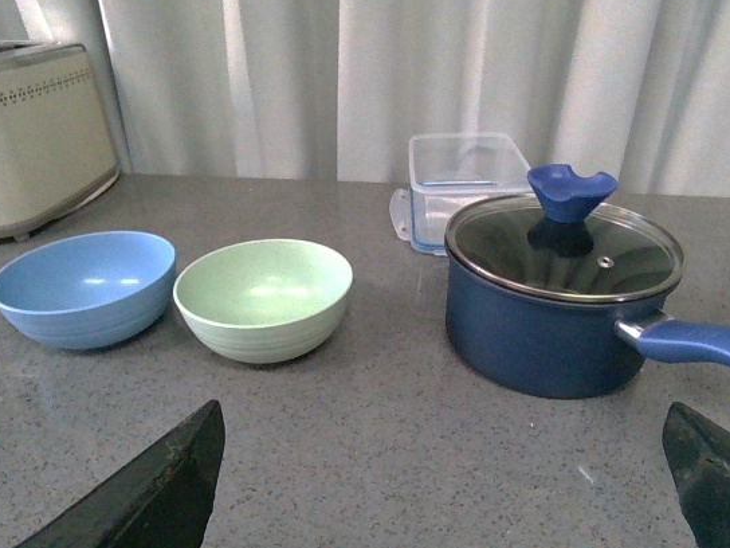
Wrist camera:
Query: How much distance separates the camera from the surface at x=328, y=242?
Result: Approx. 61.0 cm
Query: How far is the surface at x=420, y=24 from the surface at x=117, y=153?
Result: Approx. 47.0 cm
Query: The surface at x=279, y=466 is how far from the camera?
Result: Approx. 32.7 cm
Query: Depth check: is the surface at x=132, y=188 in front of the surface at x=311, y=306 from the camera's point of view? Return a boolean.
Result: False
